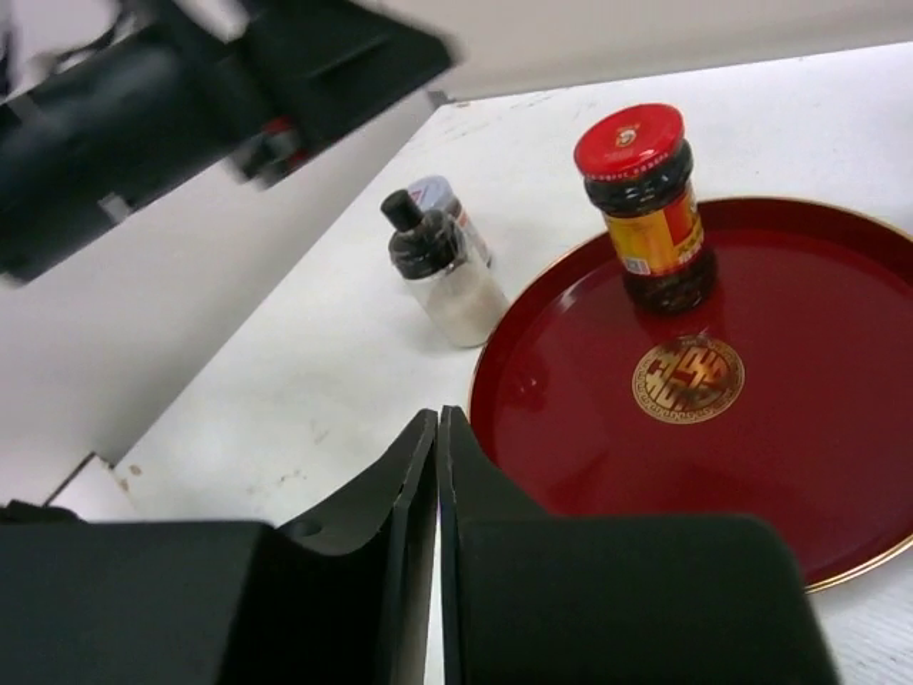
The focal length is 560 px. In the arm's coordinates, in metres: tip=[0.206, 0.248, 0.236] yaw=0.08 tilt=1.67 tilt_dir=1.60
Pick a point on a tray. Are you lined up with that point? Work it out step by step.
Tray: pixel (759, 403)
Where the gripper would land, going straight down: (647, 657)
Gap right in the picture ~ 0.100 m
Gap up in the picture ~ 0.124 m
Picture right, in the arm's axes = (cos(yaw), sin(yaw)) = (cos(0.08), sin(0.08)) = (0.997, 0.080)
Picture up, in the arm's axes = (-sin(yaw), cos(yaw)) = (-0.080, 0.997)
Move = gap right * picture right + gap up * picture up = 0.100 * (0.997, 0.080) + 0.124 * (-0.080, 0.997) = (0.090, 0.132) m
Target = tip + move = (0.206, 0.248) + (0.090, 0.132) = (0.296, 0.380) m
Length of the move = sqrt(0.090**2 + 0.132**2) = 0.160 m
Lined up (within 0.02 m)? 0.160 >= 0.02, so no
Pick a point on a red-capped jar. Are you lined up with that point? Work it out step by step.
Red-capped jar: pixel (635, 163)
Where the gripper would land, going straight down: (647, 657)
Gap right in the picture ~ 0.082 m (measured parallel to the ground, though from here the point appears left of the landing spot)
Gap up in the picture ~ 0.207 m
Picture right, in the arm's axes = (cos(yaw), sin(yaw)) = (cos(0.08), sin(0.08)) = (0.997, 0.080)
Picture up, in the arm's axes = (-sin(yaw), cos(yaw)) = (-0.080, 0.997)
Move = gap right * picture right + gap up * picture up = 0.082 * (0.997, 0.080) + 0.207 * (-0.080, 0.997) = (0.065, 0.213) m
Target = tip + move = (0.206, 0.248) + (0.065, 0.213) = (0.271, 0.461) m
Length of the move = sqrt(0.065**2 + 0.213**2) = 0.223 m
Lined up (within 0.02 m)? 0.223 >= 0.02, so no
